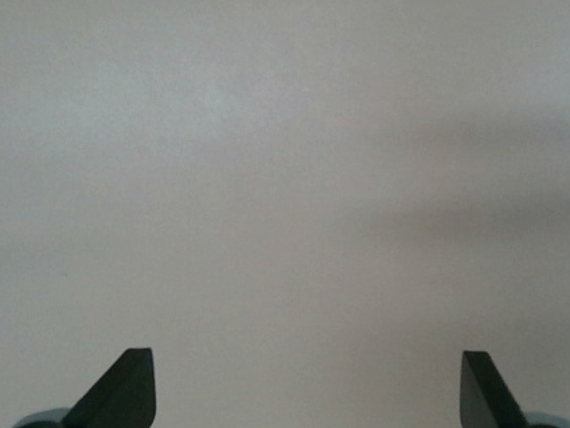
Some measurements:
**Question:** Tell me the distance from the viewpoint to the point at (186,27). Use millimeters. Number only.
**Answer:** 549

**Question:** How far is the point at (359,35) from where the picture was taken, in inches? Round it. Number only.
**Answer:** 21

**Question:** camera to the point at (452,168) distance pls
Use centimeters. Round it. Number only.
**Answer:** 53

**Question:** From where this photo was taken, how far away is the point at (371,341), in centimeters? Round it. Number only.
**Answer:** 58

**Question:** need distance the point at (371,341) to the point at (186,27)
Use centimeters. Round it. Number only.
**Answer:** 39

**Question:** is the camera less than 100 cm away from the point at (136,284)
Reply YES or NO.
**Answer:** YES

